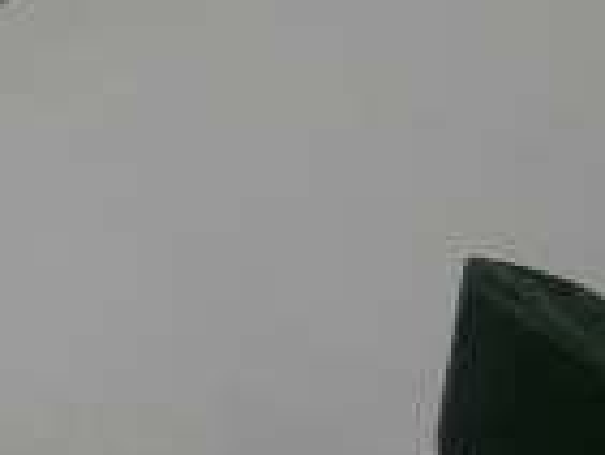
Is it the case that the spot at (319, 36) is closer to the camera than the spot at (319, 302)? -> no
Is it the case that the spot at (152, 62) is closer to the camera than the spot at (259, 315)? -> no
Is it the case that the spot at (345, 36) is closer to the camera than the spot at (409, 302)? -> no
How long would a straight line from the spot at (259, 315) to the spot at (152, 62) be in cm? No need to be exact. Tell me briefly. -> Around 12 centimeters.
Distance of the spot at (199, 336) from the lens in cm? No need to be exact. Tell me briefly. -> 21 centimeters.
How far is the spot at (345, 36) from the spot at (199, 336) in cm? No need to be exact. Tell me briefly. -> 14 centimeters
